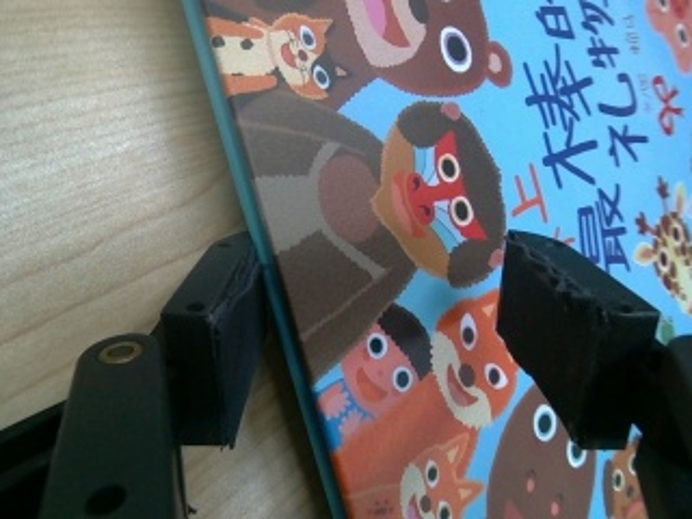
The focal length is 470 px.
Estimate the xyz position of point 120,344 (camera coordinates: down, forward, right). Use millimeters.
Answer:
(12, 66, -32)

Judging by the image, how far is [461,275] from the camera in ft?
0.36

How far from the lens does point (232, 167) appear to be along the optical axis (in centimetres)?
9.3

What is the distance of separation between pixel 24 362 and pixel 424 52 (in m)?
0.11

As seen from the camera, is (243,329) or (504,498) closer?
(243,329)

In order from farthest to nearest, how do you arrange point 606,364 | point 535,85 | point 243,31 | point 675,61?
point 675,61
point 535,85
point 243,31
point 606,364

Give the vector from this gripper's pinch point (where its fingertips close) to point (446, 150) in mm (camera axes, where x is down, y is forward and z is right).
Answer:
(-28, 2, 16)

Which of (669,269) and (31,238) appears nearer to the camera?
(31,238)

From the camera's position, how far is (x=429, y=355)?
102 mm

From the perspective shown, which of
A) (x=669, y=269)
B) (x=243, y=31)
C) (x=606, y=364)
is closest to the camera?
(x=606, y=364)

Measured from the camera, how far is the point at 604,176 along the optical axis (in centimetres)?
15.8

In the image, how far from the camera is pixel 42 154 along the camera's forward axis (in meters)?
0.09

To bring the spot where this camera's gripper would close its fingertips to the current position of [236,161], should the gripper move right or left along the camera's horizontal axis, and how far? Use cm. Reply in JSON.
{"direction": "left", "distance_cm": 2.9}

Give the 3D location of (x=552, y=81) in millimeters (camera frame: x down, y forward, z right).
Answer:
(-57, 149, 65)

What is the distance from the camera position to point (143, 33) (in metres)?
0.10

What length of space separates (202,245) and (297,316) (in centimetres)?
3.0

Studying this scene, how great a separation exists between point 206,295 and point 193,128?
5.1cm

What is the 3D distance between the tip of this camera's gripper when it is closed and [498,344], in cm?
3.5

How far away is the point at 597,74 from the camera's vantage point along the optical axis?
0.544 feet

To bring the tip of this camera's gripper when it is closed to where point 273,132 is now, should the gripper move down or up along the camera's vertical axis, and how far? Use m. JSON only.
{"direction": "up", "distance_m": 0.027}

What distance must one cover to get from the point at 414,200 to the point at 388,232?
0.01m

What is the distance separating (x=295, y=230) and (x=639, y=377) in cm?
6.1

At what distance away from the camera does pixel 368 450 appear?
0.306ft

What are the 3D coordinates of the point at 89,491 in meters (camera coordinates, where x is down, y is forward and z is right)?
(0.022, 0.045, -0.025)

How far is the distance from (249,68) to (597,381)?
8.2 centimetres

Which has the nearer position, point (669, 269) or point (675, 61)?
point (669, 269)

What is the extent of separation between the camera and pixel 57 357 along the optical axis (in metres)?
0.09
